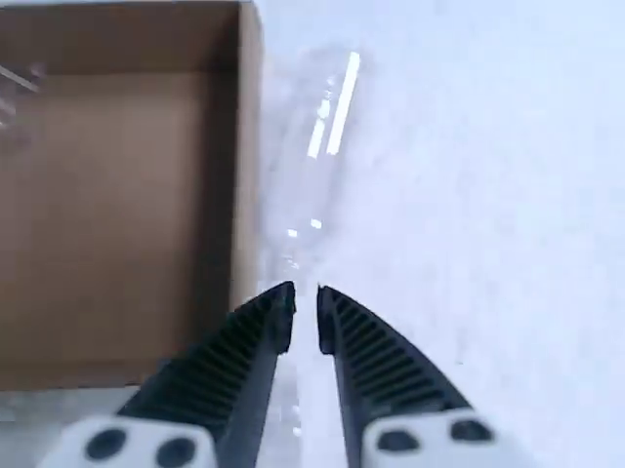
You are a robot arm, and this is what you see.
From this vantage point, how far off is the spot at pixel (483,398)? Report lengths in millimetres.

About 213 millimetres

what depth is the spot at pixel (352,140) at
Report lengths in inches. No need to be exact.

About 10 inches

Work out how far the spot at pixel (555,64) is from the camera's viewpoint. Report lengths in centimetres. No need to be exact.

About 26 centimetres

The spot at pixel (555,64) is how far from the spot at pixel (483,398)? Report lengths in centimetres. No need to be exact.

About 20 centimetres

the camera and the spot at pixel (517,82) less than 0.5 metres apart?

Yes

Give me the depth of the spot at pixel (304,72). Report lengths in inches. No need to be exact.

About 10 inches

